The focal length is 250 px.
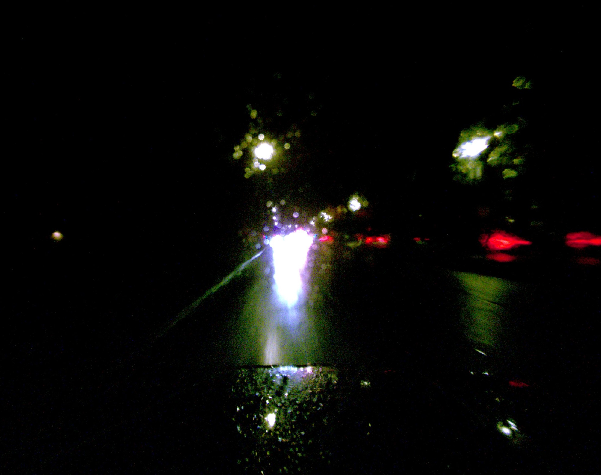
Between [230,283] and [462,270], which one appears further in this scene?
[462,270]

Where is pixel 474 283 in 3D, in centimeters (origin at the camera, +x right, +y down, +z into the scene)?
(542, 145, 830)

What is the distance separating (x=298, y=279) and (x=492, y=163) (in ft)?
129

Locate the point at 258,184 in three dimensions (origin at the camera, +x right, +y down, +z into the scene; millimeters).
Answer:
(-3816, -4761, 22001)

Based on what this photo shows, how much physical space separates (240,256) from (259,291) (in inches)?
540

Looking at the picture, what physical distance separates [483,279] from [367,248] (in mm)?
15446

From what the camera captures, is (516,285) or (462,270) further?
(462,270)

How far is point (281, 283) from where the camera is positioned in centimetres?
909

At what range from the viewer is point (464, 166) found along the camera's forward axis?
41443 millimetres

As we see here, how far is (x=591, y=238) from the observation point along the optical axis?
7.20 metres

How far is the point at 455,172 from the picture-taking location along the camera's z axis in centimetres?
4359

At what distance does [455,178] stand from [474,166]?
4159 millimetres

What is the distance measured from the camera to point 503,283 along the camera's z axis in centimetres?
823

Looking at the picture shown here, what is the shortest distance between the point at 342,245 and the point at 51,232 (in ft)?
122

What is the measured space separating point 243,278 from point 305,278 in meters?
2.61

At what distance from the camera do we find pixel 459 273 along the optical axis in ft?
33.1

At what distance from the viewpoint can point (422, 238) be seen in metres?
34.3

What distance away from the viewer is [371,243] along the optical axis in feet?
116

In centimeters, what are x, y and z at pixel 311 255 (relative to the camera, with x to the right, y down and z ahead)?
(88, 154, 2109)

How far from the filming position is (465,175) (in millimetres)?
41282
